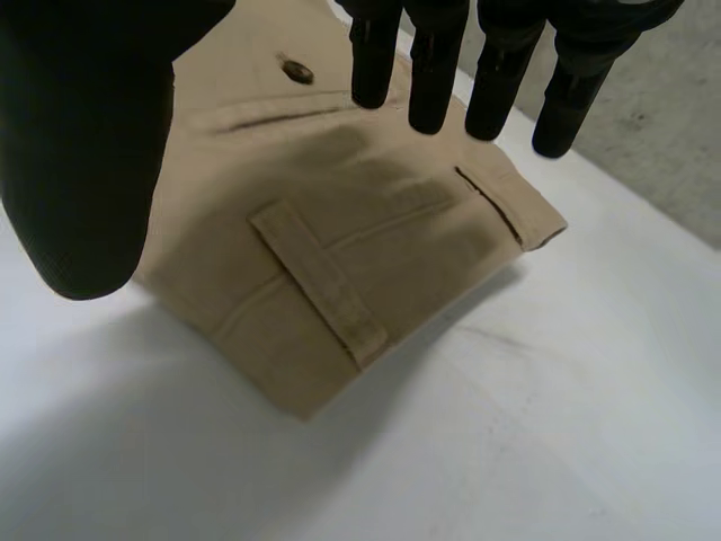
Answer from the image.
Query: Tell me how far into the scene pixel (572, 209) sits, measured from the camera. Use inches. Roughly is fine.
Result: The camera is 17 inches from pixel (572, 209).
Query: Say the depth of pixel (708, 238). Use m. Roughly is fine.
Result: Depth: 0.57 metres.
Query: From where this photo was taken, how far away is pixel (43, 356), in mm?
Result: Roughly 143 millimetres.
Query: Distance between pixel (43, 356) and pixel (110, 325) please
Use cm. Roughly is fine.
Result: They're about 2 centimetres apart.
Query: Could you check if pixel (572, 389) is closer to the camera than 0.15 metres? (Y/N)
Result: N
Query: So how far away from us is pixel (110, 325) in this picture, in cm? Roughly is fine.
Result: The depth is 16 centimetres.
